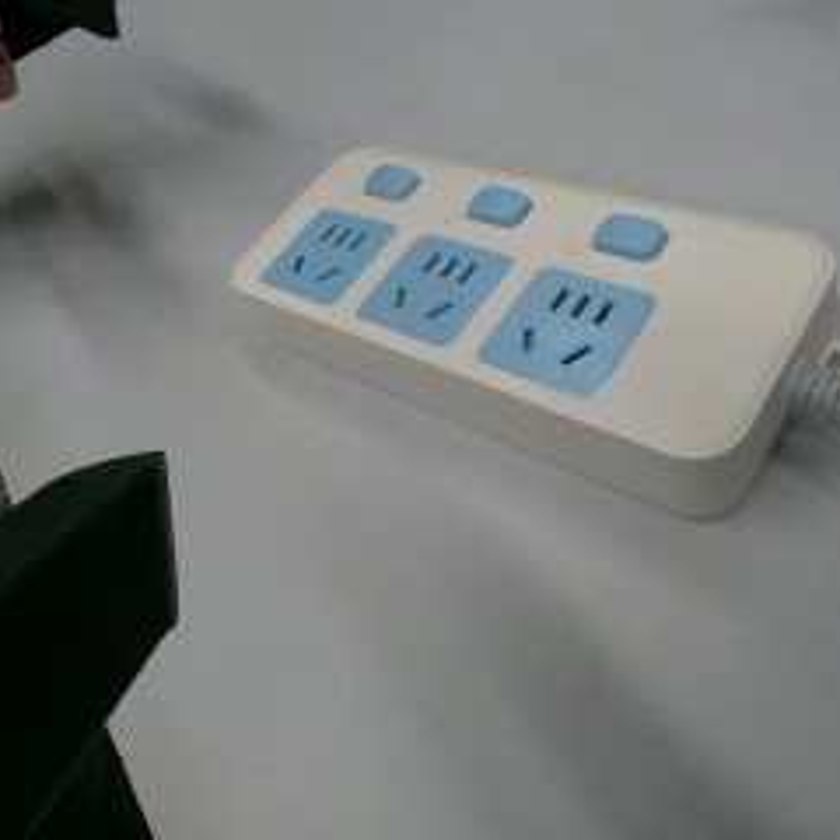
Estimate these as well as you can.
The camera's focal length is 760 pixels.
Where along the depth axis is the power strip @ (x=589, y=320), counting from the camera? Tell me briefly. In camera coordinates, the power strip @ (x=589, y=320) has a depth of 18.6 cm.
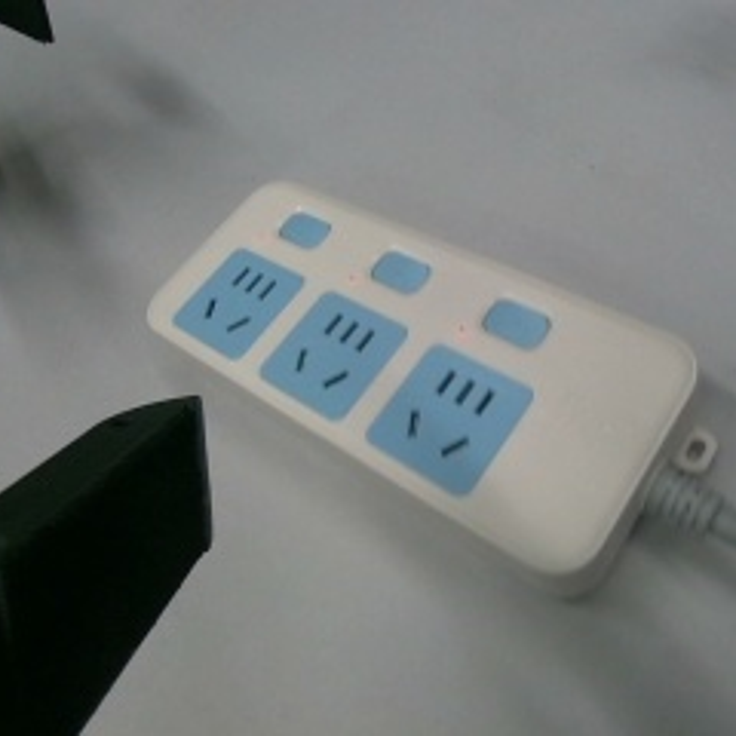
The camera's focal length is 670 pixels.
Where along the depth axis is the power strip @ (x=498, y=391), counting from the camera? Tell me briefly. In camera coordinates, the power strip @ (x=498, y=391) has a depth of 17.5 cm.
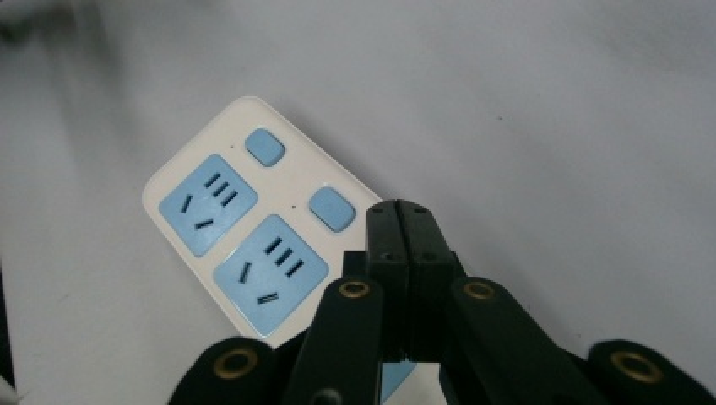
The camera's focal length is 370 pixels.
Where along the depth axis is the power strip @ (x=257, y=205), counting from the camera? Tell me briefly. In camera coordinates, the power strip @ (x=257, y=205) has a depth of 14.7 cm.
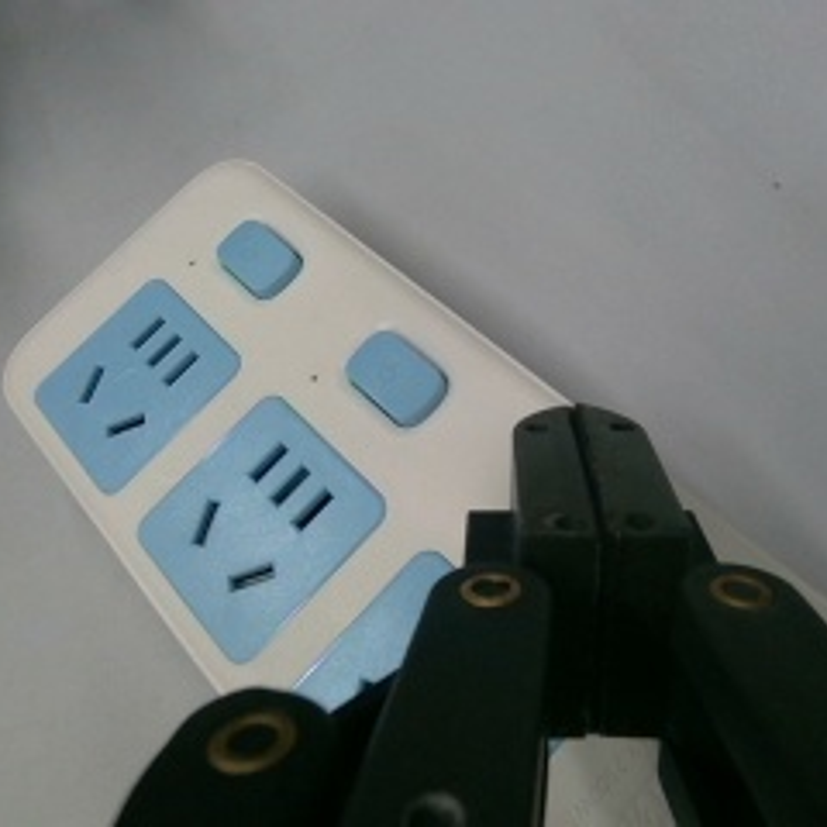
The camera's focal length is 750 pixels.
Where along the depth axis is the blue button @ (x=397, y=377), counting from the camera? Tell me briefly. In camera coordinates, the blue button @ (x=397, y=377) has a depth of 12.7 cm.
